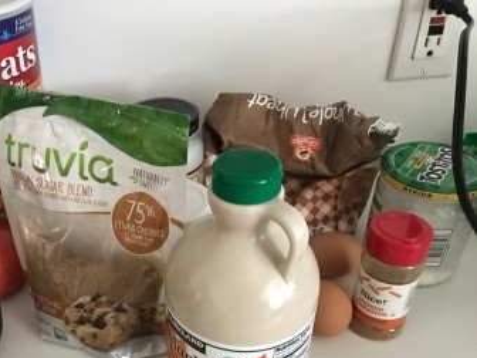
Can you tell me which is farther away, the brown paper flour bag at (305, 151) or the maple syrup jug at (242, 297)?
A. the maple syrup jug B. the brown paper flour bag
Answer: B
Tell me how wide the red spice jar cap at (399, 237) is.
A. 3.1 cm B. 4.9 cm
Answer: B
